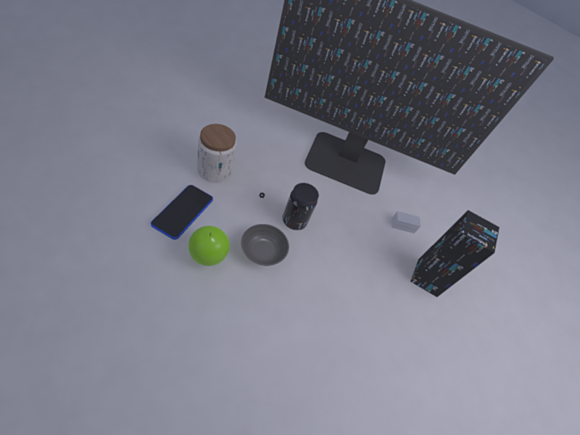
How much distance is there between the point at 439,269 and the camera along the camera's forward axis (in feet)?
2.66

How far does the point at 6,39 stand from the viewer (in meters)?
1.06

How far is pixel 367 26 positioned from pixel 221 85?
20.67 inches

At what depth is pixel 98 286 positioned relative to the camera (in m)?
0.71

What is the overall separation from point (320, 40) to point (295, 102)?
17.7 centimetres

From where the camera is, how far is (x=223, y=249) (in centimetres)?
75.0

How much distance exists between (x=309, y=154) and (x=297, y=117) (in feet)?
0.55

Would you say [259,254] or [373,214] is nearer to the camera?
[259,254]

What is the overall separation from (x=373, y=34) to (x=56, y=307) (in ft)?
2.69

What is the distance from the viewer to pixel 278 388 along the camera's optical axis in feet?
2.23

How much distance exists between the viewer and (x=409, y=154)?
3.224 feet

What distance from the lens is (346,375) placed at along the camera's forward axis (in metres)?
0.72

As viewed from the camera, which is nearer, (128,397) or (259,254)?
(128,397)

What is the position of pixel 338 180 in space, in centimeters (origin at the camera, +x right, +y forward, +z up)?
(13.1, 101.8, 10.2)

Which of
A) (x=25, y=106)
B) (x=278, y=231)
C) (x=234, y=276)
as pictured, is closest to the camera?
(x=234, y=276)

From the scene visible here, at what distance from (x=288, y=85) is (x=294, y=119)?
0.20m

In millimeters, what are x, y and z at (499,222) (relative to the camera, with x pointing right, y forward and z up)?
(603, 1077, -14)

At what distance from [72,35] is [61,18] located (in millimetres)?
99

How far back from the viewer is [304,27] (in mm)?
827

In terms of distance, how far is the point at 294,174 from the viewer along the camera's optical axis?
100.4 centimetres

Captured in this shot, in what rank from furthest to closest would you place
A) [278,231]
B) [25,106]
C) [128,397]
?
[25,106] → [278,231] → [128,397]

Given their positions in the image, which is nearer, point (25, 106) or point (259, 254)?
point (259, 254)

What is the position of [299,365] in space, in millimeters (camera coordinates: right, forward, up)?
(17, 711, -282)
